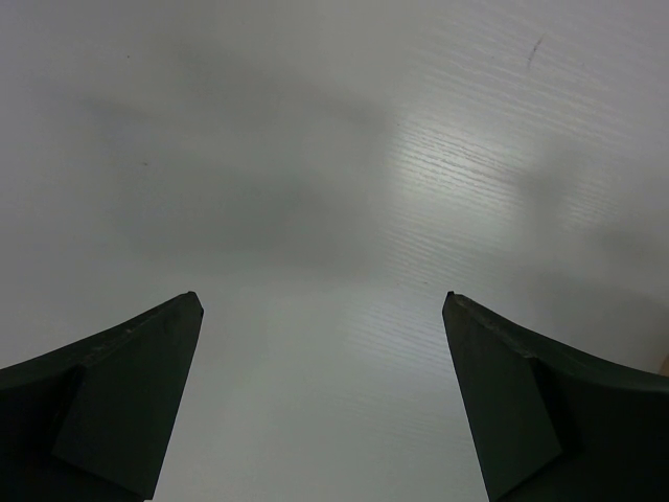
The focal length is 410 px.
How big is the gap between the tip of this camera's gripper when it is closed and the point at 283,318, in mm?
111

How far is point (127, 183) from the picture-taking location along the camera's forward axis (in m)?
0.23

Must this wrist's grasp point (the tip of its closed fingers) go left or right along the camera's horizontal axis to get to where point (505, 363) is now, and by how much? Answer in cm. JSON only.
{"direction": "right", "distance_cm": 4.6}

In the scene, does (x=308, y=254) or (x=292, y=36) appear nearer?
(x=292, y=36)

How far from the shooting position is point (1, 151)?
220 millimetres

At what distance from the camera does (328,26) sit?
0.20m

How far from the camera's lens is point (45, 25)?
200 millimetres

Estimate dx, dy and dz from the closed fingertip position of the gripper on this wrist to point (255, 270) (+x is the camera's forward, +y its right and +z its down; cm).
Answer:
(9.4, -4.2, -0.7)

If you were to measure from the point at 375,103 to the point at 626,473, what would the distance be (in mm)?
188

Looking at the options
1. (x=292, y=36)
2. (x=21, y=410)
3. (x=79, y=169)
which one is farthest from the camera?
(x=79, y=169)

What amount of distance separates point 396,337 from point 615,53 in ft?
0.63

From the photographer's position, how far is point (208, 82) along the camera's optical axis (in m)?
0.21

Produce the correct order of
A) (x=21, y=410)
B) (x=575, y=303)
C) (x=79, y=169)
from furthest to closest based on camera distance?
(x=575, y=303) → (x=79, y=169) → (x=21, y=410)

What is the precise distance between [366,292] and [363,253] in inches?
0.99

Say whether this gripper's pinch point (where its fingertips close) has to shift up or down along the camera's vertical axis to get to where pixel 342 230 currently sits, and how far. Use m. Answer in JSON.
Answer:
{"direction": "up", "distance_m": 0.030}

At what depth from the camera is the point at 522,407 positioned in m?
0.09

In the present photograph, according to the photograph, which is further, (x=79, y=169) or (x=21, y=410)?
(x=79, y=169)

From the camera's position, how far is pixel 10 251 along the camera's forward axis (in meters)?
0.24

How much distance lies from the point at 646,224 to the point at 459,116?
0.13 metres

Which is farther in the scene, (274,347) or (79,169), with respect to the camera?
(274,347)

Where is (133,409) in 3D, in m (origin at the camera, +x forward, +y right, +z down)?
(0.102, -0.052, 0.040)

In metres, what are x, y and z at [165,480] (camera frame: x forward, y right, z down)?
(0.300, -0.128, 0.169)

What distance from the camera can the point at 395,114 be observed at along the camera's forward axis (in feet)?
0.70

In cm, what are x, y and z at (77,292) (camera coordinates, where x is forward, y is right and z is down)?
(24.8, -16.0, 2.5)

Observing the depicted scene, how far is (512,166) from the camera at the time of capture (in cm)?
22.2

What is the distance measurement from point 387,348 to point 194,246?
134 millimetres
